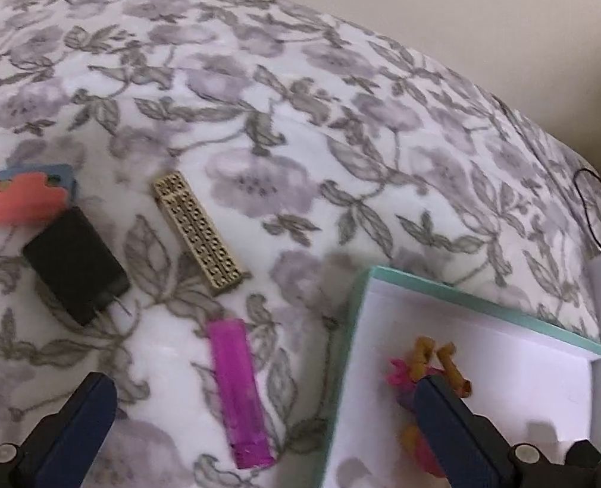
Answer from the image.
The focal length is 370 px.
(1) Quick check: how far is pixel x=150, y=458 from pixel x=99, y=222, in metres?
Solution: They're about 0.144 metres apart.
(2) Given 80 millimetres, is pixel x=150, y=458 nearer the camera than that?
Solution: no
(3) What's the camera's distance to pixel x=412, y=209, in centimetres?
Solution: It's 27.4 centimetres away.
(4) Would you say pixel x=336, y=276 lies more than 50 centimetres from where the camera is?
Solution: no
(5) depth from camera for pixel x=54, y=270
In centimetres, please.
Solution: 15.7 centimetres or so.
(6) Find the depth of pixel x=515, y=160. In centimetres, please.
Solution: 35.9 centimetres or so.
